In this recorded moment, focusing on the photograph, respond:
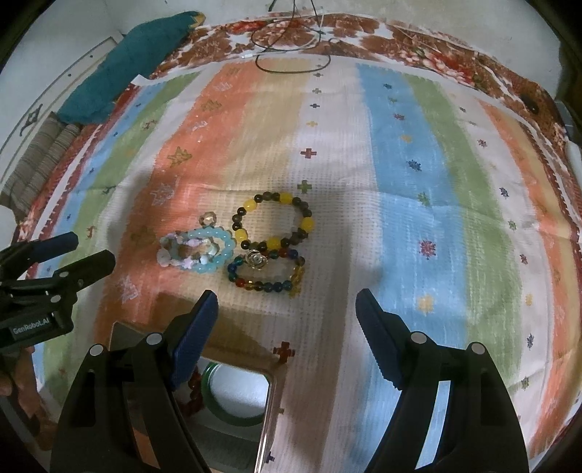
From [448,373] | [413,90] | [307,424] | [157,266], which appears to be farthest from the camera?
[413,90]

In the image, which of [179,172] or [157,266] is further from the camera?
[179,172]

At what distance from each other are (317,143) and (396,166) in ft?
0.350

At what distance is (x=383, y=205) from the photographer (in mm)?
223

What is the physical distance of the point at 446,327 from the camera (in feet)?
0.555

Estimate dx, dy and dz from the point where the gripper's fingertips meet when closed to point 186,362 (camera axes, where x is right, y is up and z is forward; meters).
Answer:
(-0.039, -0.009, -0.062)

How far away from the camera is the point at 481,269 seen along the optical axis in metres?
0.187

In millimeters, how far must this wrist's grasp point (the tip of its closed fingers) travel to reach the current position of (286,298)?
73

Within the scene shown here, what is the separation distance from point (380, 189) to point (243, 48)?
23.01 inches

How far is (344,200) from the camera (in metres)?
0.230

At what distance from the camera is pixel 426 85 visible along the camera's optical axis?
34.8 cm

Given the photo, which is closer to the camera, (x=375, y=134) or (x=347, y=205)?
(x=347, y=205)

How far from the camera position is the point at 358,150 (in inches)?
10.37

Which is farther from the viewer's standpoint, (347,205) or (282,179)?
(282,179)

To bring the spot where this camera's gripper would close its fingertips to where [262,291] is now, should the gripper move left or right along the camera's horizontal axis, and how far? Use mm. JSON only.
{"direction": "left", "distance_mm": 27}

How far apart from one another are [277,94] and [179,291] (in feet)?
1.126

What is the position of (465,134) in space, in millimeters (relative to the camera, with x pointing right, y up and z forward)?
(315, 187, 278)

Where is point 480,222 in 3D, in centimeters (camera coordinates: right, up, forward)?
(24.4, 2.1, 20.9)

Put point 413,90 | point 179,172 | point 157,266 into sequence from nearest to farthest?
point 157,266 < point 179,172 < point 413,90

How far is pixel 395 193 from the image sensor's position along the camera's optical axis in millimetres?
230

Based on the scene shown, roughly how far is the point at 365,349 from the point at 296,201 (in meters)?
0.161

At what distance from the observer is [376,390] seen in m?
0.152

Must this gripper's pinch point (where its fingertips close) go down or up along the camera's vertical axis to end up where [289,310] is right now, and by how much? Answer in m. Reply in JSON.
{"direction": "down", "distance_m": 0.028}

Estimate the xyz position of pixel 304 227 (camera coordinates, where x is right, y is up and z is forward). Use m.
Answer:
(0.014, 0.011, 0.225)

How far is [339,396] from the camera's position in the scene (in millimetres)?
154

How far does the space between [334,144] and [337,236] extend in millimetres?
132

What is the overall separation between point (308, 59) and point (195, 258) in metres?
0.486
